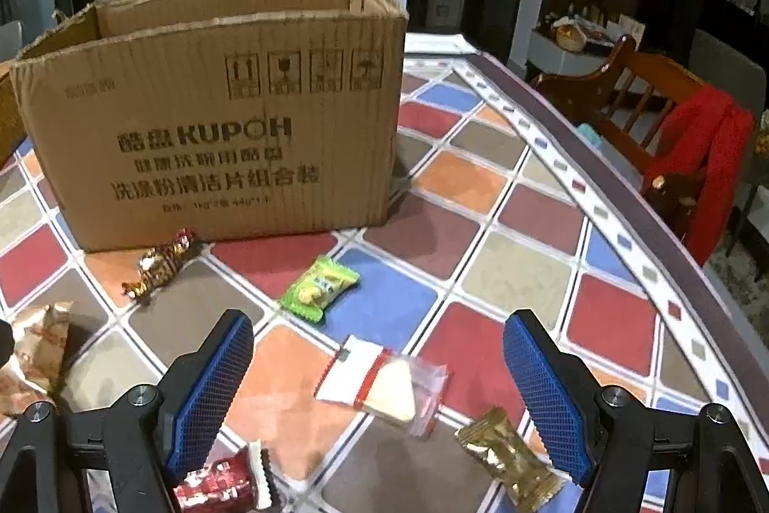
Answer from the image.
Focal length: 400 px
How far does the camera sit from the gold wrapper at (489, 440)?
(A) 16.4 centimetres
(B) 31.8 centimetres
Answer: A
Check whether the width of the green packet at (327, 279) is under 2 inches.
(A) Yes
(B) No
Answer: A
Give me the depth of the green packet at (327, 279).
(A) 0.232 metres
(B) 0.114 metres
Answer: A
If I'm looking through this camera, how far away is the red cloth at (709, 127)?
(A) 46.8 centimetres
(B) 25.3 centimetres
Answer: A
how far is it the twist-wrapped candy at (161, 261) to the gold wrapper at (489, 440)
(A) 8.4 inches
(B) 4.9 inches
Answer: A
